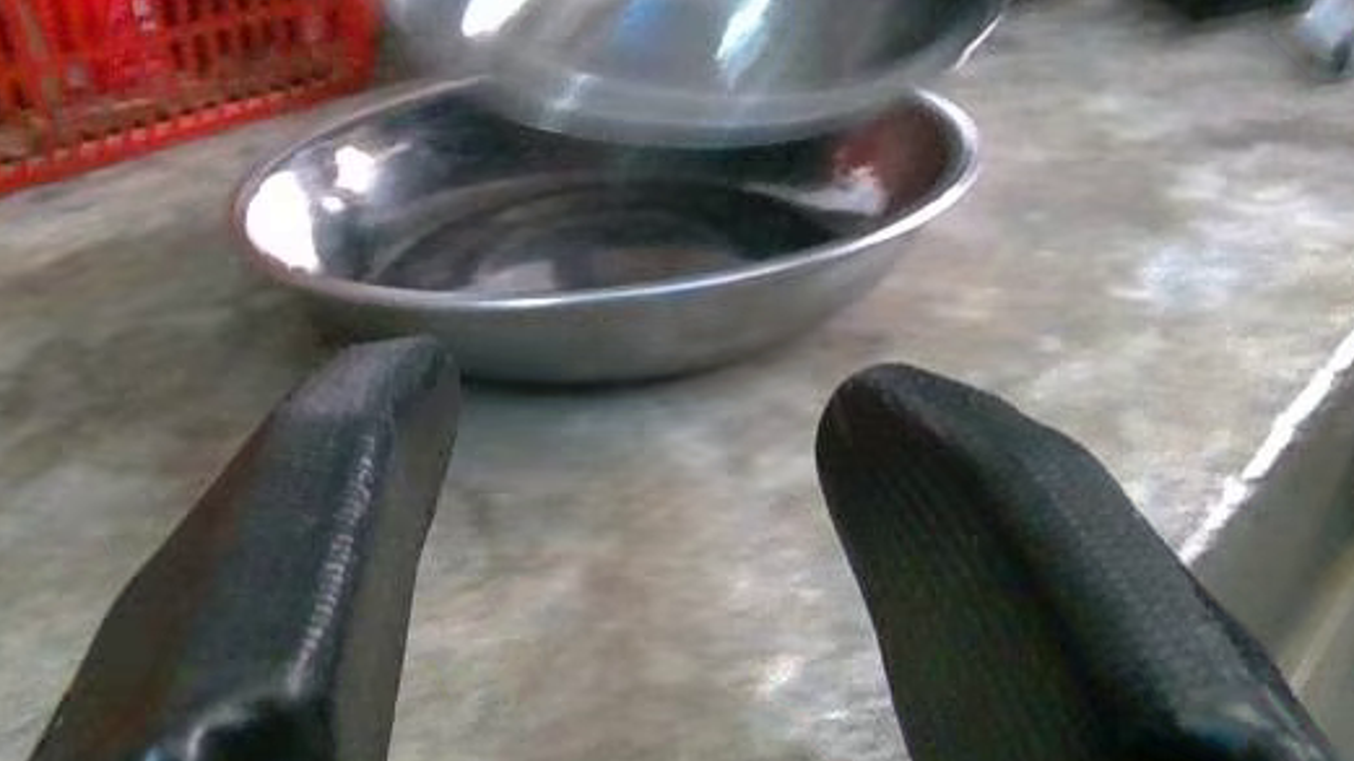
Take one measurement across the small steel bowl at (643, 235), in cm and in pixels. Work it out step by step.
Real size ≈ 13.5 cm
Edge pixels: (234, 224), (904, 243)
Size in the image = sqrt((904 - 234)^2 + (243 - 224)^2) = 670 px
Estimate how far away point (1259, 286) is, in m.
0.221
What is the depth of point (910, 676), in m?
0.087
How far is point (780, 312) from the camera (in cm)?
19.4
